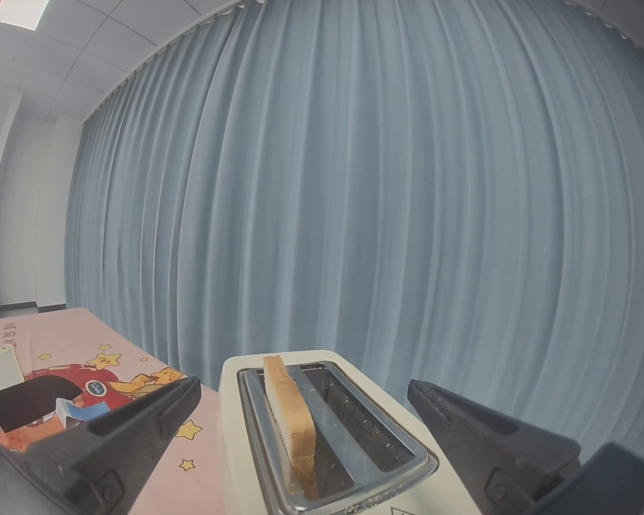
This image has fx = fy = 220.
[request] Compute the depth of the bread at (x=290, y=421) in camera coordinates. (Unit: cm)
[reply] About 8.9 cm.
[request] Estimate the camera's range to the spot at (x=116, y=252). (Unit: cm)
[reply] About 128.8 cm.
[request] The spot at (x=436, y=104) and the spot at (x=177, y=181): how much farther off is the second one (cm)?
[reply] About 36.4 cm.
[request] what is distance between the bread at (x=290, y=421) and the spot at (x=177, y=181)
(Unit: cm)
[reply] About 130.0 cm.
[request] How far from the camera would you say the spot at (x=290, y=227) is (cm)?
[reply] About 81.0 cm.
[request] From the camera, how far is the spot at (x=177, y=171) (cm)?
[reply] About 102.9 cm.
[request] Distance between the spot at (x=116, y=252) and the spot at (x=337, y=200) please
(Unit: cm)
[reply] About 169.6 cm.
